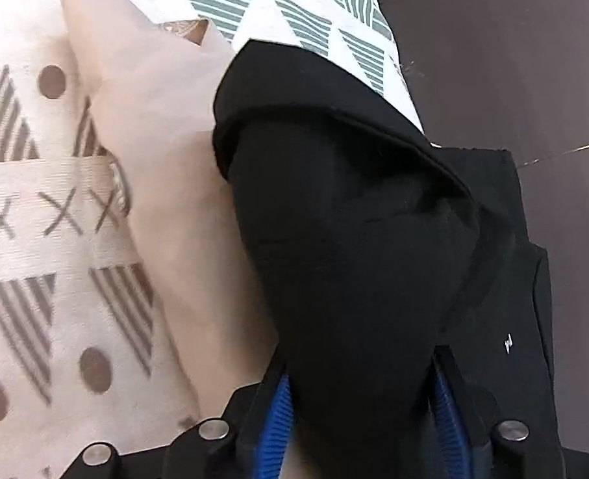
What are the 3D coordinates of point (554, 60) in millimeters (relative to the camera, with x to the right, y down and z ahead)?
(704, -517, 869)

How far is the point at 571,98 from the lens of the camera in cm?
86.1

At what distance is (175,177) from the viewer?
152 millimetres

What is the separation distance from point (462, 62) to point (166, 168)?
1.18m

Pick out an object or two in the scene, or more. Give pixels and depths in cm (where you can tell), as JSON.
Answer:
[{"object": "black garment", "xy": [363, 229]}, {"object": "beige cloth", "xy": [168, 177], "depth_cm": 15.1}]

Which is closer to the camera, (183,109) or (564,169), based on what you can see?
(183,109)

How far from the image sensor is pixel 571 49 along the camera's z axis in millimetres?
826

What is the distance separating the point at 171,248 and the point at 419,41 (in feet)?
4.13

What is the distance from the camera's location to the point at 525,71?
36.78 inches

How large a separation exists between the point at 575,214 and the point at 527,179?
6.84 inches

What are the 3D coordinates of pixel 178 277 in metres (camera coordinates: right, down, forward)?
(-0.044, 0.014, 0.148)

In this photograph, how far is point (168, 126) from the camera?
157 millimetres

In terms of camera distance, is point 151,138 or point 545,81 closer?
point 151,138

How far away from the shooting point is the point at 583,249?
0.90 meters

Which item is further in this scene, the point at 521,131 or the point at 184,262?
the point at 521,131

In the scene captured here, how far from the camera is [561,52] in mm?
849

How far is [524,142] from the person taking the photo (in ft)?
3.21

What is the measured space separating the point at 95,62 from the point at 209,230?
92mm
